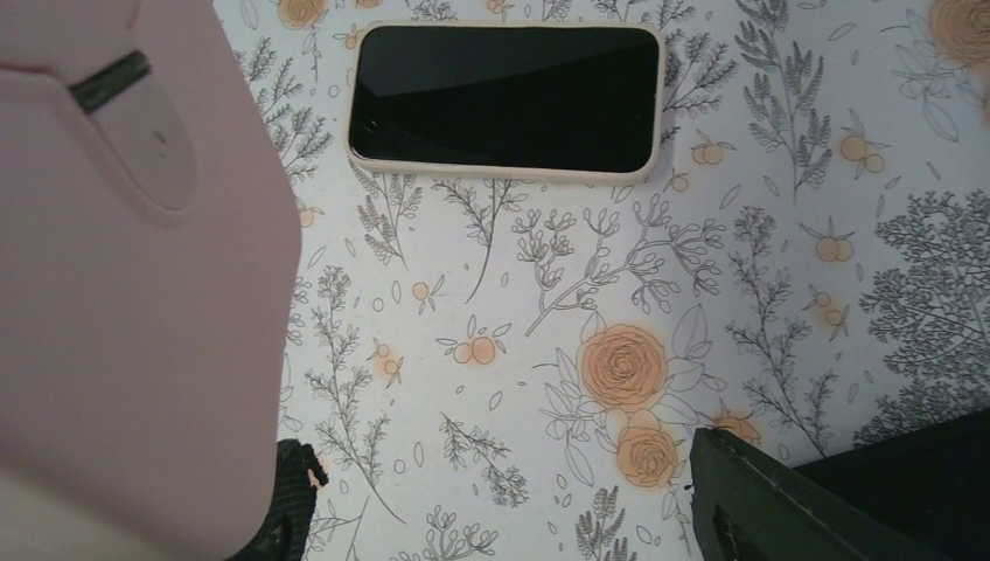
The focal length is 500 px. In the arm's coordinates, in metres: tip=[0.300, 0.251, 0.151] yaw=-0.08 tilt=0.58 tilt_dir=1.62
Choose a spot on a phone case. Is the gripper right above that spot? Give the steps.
Phone case: at (558, 175)
Spot straight below the gripper: (537, 396)
Error right in the picture ≈ 0.012 m
Error up in the picture ≈ 0.101 m
Picture right, in the arm's axes = (cos(yaw), sin(yaw)) = (cos(-0.08), sin(-0.08)) = (0.997, -0.080)
Picture up, in the arm's axes = (-sin(yaw), cos(yaw)) = (0.080, 0.997)
Move = error right * picture right + error up * picture up = 0.012 * (0.997, -0.080) + 0.101 * (0.080, 0.997) = (0.020, 0.100) m
Target = tip + move = (0.300, 0.251) + (0.020, 0.100) = (0.320, 0.351) m
Length of the move = sqrt(0.020^2 + 0.100^2) = 0.102 m
Lined up (within 0.02 m)? 0.102 >= 0.02, so no
